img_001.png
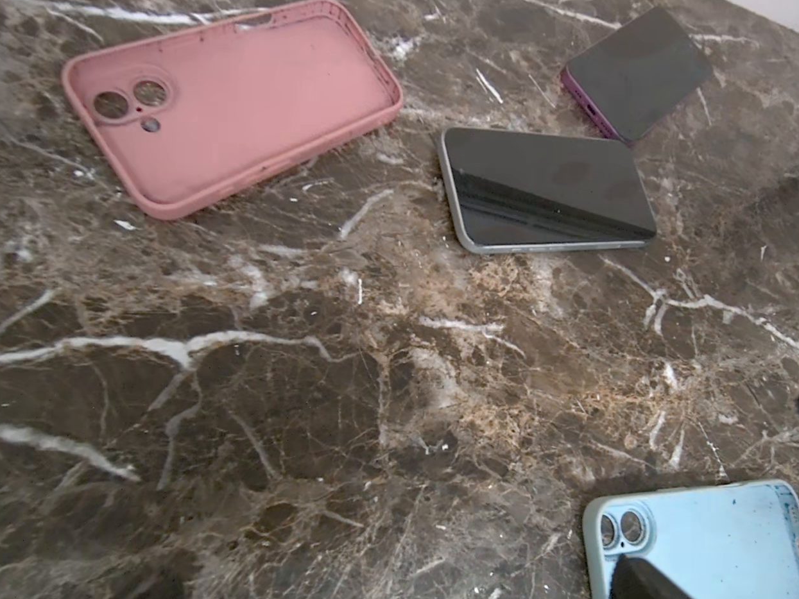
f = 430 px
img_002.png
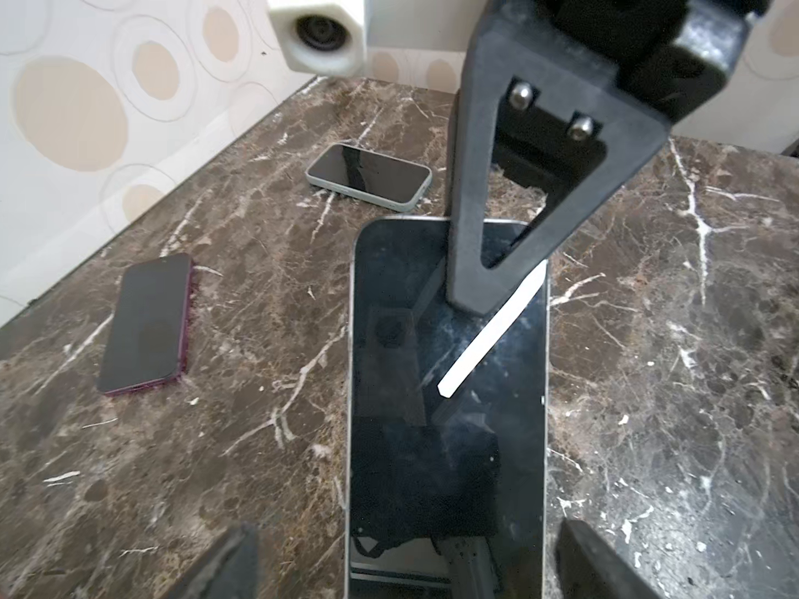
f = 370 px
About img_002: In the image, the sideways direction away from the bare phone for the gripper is right.
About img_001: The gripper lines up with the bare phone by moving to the right.
